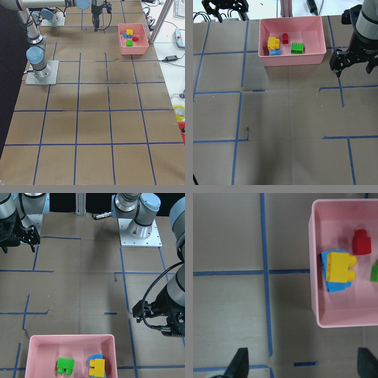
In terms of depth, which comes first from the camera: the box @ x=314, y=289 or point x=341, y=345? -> box @ x=314, y=289
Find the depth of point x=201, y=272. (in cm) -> 42.8
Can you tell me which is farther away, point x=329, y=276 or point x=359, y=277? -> point x=359, y=277
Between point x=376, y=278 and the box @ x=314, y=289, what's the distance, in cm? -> 16.3
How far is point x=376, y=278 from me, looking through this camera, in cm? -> 40.8
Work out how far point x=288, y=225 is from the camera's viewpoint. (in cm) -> 42.4
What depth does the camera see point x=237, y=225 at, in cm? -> 42.1
